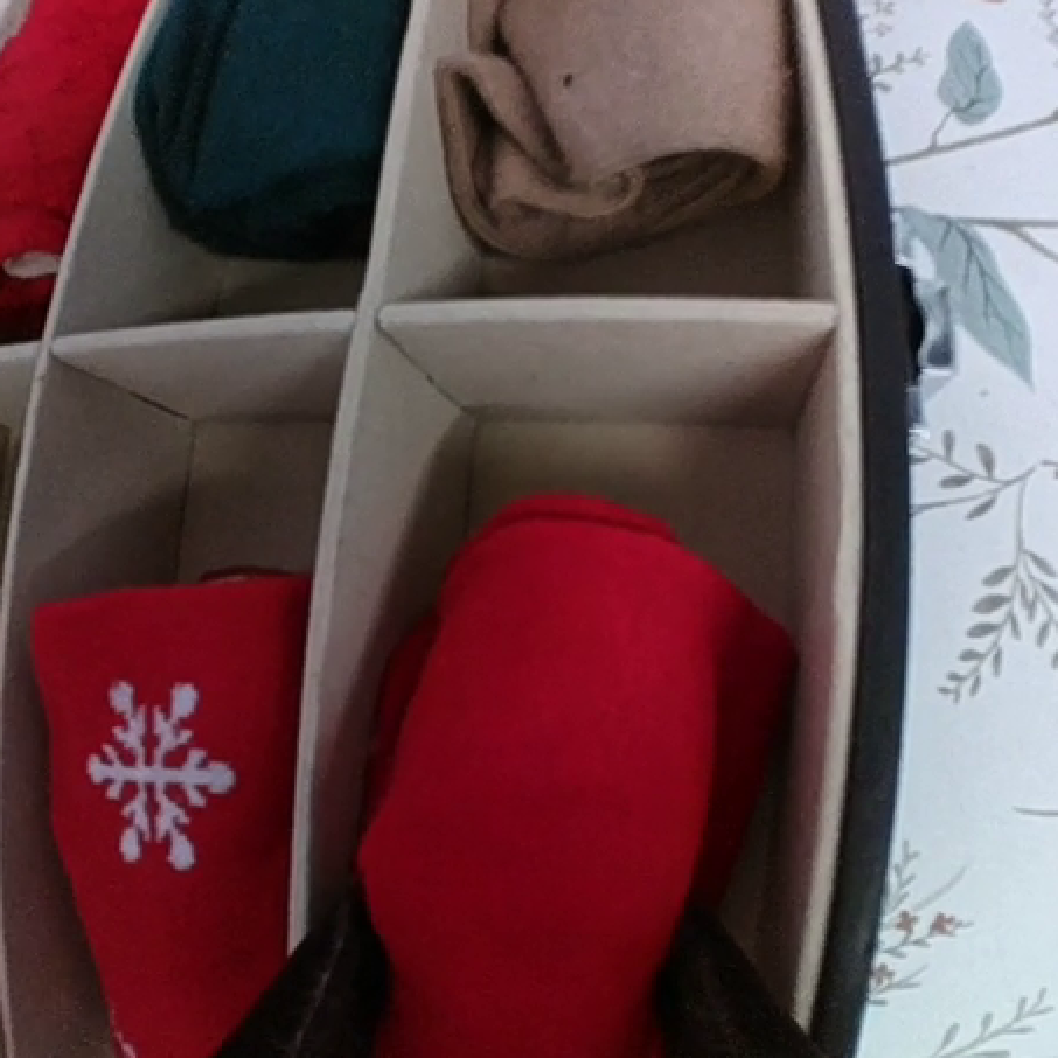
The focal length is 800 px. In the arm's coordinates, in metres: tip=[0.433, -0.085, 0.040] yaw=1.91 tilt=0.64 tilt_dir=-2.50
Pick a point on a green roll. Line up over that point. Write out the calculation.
Green roll: pixel (276, 110)
Where the gripper would land: (516, 934)
Gap right in the image ≈ -0.039 m
Gap up in the image ≈ 0.122 m
Image right, in the arm's axes = (cos(yaw), sin(yaw)) = (cos(1.91), sin(1.91)) = (-0.333, 0.943)
Image up, in the arm's axes = (-sin(yaw), cos(yaw)) = (-0.943, -0.333)
Move = gap right × image right + gap up × image up = -0.039 × (-0.333, 0.943) + 0.122 × (-0.943, -0.333) = (-0.102, -0.077) m
Goal = tip + move = (0.433, -0.085) + (-0.102, -0.077) = (0.331, -0.162) m
Length of the move = √((-0.102)² + (-0.077)²) = 0.128 m
Lined up before the move (within 0.02 m)? 0.128 ≥ 0.02, so no
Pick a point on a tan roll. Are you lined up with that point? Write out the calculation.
Tan roll: pixel (615, 101)
Where the gripper would land: (516, 934)
Gap right in the image ≈ 0.016 m
Gap up in the image ≈ 0.110 m
Image right, in the arm's axes = (cos(yaw), sin(yaw)) = (cos(1.91), sin(1.91)) = (-0.333, 0.943)
Image up, in the arm's axes = (-sin(yaw), cos(yaw)) = (-0.943, -0.333)
Move = gap right × image right + gap up × image up = 0.016 × (-0.333, 0.943) + 0.110 × (-0.943, -0.333) = (-0.109, -0.022) m
Goal = tip + move = (0.433, -0.085) + (-0.109, -0.022) = (0.324, -0.107) m
Length of the move = √((-0.109)² + (-0.022)²) = 0.111 m
Lined up (within 0.02 m)? 0.111 ≥ 0.02, so no
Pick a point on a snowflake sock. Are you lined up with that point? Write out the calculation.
Snowflake sock: pixel (159, 778)
Where the gripper would land: (516, 934)
Gap right in the image ≈ -0.046 m
Gap up in the image ≈ 0.019 m
Image right, in the arm's axes = (cos(yaw), sin(yaw)) = (cos(1.91), sin(1.91)) = (-0.333, 0.943)
Image up, in the arm's axes = (-sin(yaw), cos(yaw)) = (-0.943, -0.333)
Move = gap right × image right + gap up × image up = -0.046 × (-0.333, 0.943) + 0.019 × (-0.943, -0.333) = (-0.003, -0.050) m
Goal = tip + move = (0.433, -0.085) + (-0.003, -0.050) = (0.430, -0.135) m
Length of the move = √((-0.003)² + (-0.050)²) = 0.050 m
Lined up (within 0.02 m)? 0.050 ≥ 0.02, so no
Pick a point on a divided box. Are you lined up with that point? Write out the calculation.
Divided box: pixel (876, 685)
Where the gripper would land: (516, 934)
Gap right in the image ≈ 0.042 m
Gap up in the image ≈ 0.032 m
Image right, in the arm's axes = (cos(yaw), sin(yaw)) = (cos(1.91), sin(1.91)) = (-0.333, 0.943)
Image up, in the arm's axes = (-sin(yaw), cos(yaw)) = (-0.943, -0.333)
Move = gap right × image right + gap up × image up = 0.042 × (-0.333, 0.943) + 0.032 × (-0.943, -0.333) = (-0.044, 0.029) m
Goal = tip + move = (0.433, -0.085) + (-0.044, 0.029) = (0.389, -0.056) m
Length of the move = √((-0.044)² + 0.029²) = 0.053 m
Lined up (within 0.02 m)? 0.053 ≥ 0.02, so no
